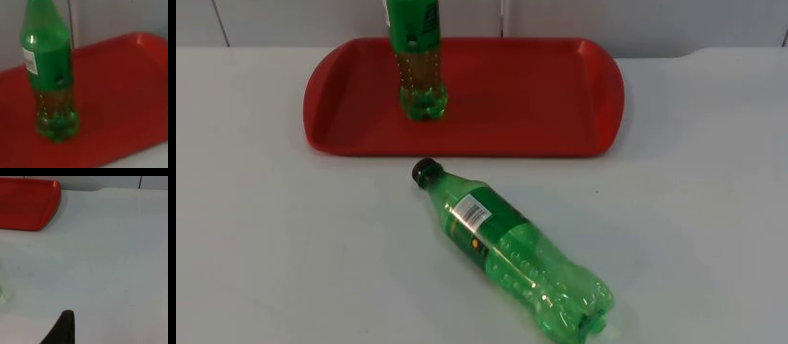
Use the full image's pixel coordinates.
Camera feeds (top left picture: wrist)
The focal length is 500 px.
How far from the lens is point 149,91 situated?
774 mm

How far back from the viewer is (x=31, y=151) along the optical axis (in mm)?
685

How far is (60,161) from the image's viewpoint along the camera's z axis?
0.668 metres

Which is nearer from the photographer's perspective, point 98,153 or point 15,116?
point 98,153

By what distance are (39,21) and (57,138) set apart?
0.181 metres

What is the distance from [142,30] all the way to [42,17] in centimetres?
34.2

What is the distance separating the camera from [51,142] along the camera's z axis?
697 millimetres

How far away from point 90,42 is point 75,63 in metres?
0.048

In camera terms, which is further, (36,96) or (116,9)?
(116,9)

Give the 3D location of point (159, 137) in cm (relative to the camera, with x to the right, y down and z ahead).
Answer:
(10.3, 7.4, 68.8)

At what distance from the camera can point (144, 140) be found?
687 mm

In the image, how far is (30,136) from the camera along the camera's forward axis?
0.710 m

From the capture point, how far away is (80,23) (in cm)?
82.7

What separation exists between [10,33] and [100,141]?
0.225m

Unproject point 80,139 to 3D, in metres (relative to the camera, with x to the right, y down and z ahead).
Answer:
(-0.005, 0.077, 0.699)

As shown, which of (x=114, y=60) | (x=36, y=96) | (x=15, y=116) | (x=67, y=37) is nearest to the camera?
(x=67, y=37)

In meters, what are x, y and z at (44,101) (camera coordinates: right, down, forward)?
(-0.051, 0.023, 0.660)

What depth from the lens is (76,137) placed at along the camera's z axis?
0.702 m

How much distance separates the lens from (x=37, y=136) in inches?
27.91

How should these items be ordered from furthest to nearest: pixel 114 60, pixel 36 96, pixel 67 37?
pixel 114 60 > pixel 36 96 > pixel 67 37

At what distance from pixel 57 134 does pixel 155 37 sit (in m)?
0.273

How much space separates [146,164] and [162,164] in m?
0.022
